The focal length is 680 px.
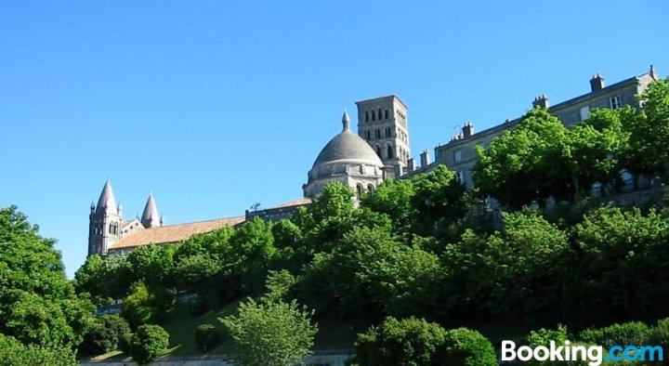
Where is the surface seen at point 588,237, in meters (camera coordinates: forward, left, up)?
(26.45, -9.92, -2.12)

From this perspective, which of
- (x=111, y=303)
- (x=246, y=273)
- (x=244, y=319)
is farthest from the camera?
(x=111, y=303)

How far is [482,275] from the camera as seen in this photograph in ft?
93.9

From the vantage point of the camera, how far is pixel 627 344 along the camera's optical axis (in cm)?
2070

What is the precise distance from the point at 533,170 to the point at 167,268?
3481 cm

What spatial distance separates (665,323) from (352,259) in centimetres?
1832

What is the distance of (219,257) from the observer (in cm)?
5838

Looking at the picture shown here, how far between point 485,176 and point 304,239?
16334mm

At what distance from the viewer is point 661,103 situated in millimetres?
34844

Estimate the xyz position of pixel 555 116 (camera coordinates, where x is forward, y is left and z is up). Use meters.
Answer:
(48.31, -15.73, 4.74)

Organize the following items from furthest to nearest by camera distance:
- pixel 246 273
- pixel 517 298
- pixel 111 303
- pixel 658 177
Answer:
pixel 111 303
pixel 246 273
pixel 658 177
pixel 517 298

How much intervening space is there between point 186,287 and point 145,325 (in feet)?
42.2

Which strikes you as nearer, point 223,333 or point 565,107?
point 223,333

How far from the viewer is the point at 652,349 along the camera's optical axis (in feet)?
61.7

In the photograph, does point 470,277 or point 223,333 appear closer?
point 470,277

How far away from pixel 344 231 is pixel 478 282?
1891 cm

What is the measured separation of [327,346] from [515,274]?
38.8 feet

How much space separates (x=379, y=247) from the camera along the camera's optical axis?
35.8 m

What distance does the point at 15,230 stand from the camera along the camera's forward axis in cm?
3800

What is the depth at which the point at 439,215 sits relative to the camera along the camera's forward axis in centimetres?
4525

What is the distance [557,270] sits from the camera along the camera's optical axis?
2661 centimetres

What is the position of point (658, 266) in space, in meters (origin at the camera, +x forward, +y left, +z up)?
(24.17, -11.55, -2.97)

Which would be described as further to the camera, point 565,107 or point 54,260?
point 565,107
